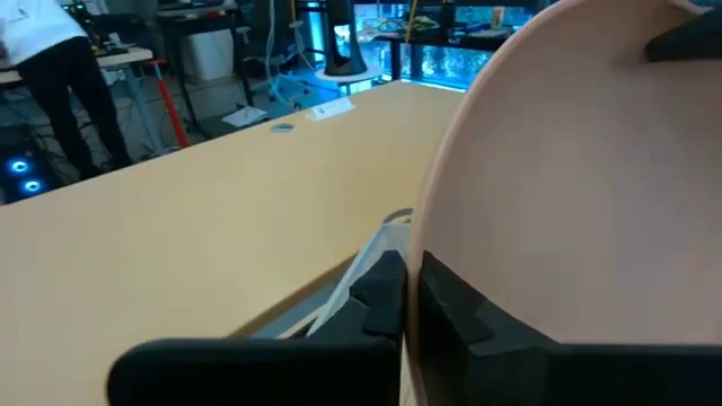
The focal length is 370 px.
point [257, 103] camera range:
3.55 meters
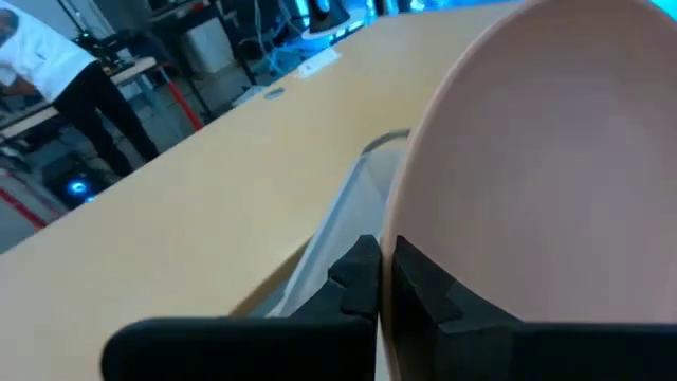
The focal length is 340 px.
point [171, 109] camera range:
2.95 meters
